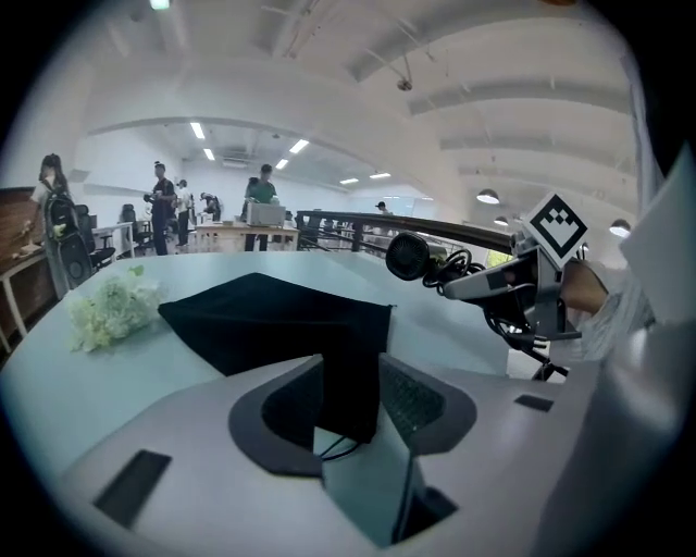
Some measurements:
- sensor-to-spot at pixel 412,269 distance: 9.1 in
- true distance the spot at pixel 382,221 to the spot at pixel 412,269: 36.2 in
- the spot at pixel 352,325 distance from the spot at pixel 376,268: 17.7 in
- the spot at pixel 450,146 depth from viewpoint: 123.3 in
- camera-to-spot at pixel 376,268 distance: 26.5 in
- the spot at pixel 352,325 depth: 10.0 in
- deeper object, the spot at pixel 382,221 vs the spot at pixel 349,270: the spot at pixel 382,221
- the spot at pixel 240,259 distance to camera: 19.8 in
